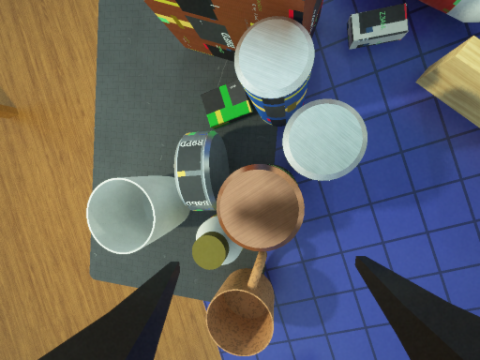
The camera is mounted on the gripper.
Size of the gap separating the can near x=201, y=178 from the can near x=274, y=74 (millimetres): 48
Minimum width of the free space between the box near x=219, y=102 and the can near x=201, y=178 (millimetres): 14
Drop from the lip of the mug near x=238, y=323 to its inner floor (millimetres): 58
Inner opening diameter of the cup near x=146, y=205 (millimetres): 70
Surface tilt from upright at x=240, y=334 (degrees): 3
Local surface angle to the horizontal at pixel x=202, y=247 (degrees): 0
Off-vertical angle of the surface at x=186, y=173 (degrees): 89
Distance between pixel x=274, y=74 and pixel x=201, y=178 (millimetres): 111
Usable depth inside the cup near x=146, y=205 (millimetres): 90
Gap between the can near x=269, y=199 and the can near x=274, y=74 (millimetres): 44
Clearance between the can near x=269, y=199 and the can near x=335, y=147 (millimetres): 6
